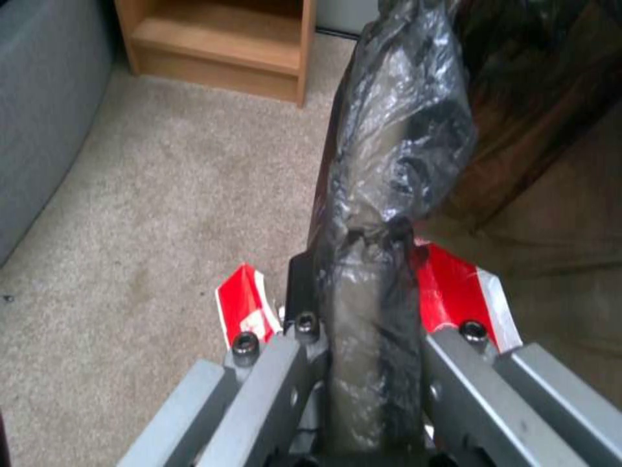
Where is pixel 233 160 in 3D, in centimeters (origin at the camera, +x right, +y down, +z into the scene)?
(-15.3, -11.1, 62.5)

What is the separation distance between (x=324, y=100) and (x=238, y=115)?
20.6 centimetres

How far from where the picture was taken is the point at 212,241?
1.716ft

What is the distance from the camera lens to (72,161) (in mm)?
549

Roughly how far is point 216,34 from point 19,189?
0.451 m

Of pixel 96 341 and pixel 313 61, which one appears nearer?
pixel 96 341

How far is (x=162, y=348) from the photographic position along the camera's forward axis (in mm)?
420

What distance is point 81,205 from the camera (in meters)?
0.512

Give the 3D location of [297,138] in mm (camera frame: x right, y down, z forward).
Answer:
(-32, -156, 680)

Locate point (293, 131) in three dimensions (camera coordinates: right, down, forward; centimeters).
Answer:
(-3.9, -16.9, 68.9)

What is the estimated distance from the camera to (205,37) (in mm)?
713

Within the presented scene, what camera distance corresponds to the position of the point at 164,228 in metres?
0.514

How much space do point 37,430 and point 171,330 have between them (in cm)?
15.5

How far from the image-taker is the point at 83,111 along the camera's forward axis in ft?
1.856

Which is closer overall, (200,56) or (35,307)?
(35,307)

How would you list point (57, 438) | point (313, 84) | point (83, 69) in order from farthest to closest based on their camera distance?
point (313, 84), point (83, 69), point (57, 438)

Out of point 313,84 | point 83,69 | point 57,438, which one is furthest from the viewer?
point 313,84

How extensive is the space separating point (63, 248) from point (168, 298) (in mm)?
171

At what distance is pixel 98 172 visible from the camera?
1.815ft

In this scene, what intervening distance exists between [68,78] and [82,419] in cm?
41.5

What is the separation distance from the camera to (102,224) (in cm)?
49.8

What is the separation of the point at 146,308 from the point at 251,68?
453 mm

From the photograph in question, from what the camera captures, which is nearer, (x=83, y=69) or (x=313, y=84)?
(x=83, y=69)
